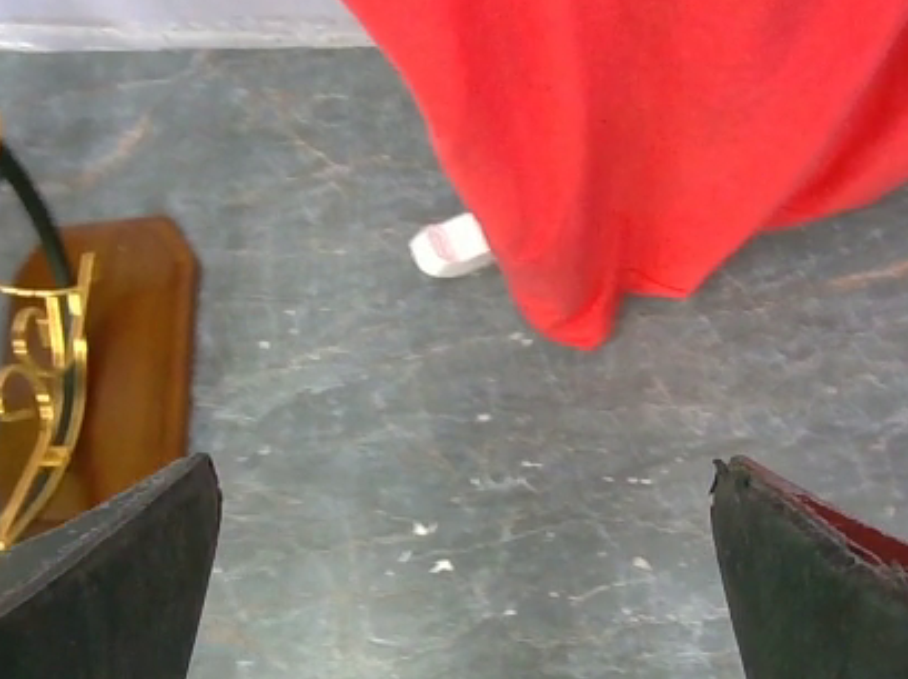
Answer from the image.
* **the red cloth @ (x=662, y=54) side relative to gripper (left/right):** Right
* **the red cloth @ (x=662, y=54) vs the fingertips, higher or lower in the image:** Higher
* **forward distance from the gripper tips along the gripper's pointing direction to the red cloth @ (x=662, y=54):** 224mm
